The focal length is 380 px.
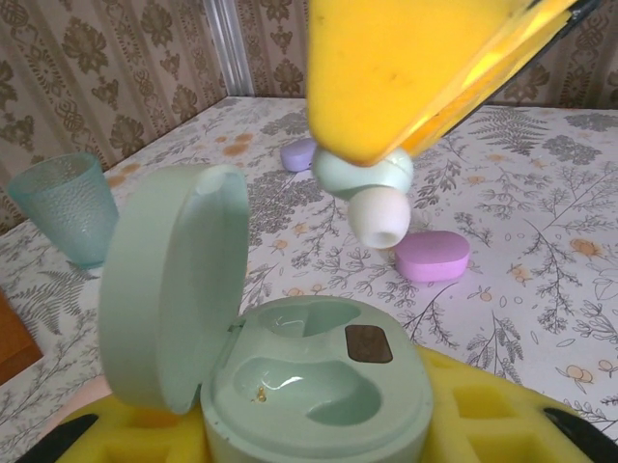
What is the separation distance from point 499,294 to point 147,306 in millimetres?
296

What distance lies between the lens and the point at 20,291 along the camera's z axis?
0.367m

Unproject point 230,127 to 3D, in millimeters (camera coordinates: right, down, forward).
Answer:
(-139, -177, 635)

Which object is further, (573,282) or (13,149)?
(13,149)

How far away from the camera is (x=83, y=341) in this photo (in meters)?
0.306

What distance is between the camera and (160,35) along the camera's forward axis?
24.85 inches

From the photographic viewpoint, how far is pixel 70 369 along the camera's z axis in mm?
285

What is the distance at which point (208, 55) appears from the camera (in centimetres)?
73.2

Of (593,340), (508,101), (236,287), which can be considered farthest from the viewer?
(508,101)

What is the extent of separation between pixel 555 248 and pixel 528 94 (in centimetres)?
37.8

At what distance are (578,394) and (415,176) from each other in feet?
0.893

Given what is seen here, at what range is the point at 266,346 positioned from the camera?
74mm

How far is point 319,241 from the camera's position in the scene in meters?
0.367

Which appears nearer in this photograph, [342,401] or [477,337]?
[342,401]

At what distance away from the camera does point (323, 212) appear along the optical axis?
405 millimetres

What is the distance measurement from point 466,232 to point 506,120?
266mm

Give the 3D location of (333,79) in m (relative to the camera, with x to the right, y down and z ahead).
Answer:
(0.004, -0.025, 0.062)
